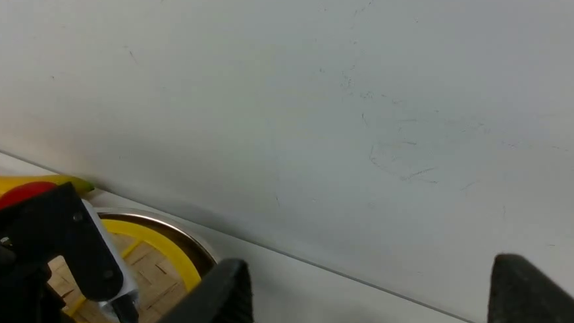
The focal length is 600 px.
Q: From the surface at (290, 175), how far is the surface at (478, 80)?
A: That's roughly 0.218 m.
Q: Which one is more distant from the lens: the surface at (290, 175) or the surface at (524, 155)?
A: The surface at (290, 175) is further.
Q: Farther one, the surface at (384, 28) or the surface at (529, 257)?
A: The surface at (529, 257), I'd say.
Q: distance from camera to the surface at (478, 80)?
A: 0.383 m from the camera.
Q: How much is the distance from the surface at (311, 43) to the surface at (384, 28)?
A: ~0.059 m
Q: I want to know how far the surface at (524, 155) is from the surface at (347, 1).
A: Looks like 0.168 m.
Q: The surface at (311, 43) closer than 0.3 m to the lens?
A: Nope.
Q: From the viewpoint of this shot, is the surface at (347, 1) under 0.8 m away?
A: Yep.
